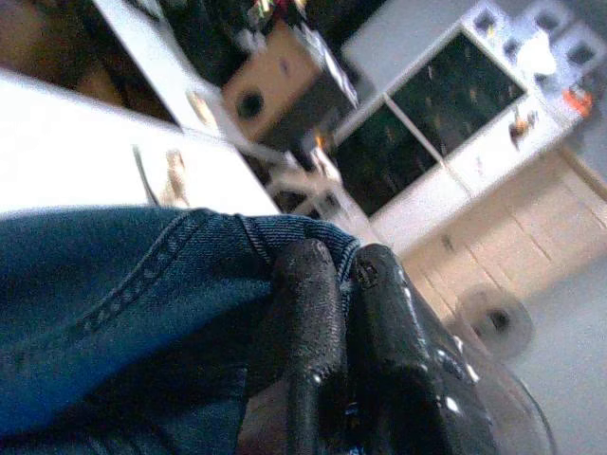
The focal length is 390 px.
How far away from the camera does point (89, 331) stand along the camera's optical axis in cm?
10.2

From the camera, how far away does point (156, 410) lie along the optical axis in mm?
116

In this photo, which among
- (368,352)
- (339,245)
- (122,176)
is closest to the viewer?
(368,352)

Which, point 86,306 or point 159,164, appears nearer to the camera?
point 86,306

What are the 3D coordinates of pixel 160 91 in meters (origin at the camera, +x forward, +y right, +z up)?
(0.931, -0.360, 0.334)

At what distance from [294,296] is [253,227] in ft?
0.112

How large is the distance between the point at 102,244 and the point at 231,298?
0.141 feet

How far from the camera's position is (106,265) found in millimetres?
107

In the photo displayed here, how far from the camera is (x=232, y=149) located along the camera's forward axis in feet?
3.374

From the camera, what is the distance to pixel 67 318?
106mm

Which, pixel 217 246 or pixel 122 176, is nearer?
pixel 217 246

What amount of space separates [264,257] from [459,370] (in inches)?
2.17

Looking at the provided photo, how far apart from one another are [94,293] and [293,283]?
2.54 inches

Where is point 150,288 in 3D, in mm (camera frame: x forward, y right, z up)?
(99, -41, -16)

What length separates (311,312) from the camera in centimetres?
6.6

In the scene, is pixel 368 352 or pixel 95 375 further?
pixel 95 375

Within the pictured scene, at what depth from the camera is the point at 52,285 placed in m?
0.110

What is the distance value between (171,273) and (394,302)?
59 millimetres

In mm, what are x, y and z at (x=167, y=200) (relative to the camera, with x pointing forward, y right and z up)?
(632, -232, 44)

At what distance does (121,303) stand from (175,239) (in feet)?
0.074

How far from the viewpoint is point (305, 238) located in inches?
3.80

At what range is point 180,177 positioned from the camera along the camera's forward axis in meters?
0.668

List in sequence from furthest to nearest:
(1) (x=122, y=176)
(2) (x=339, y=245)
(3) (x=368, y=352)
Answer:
(1) (x=122, y=176) > (2) (x=339, y=245) > (3) (x=368, y=352)
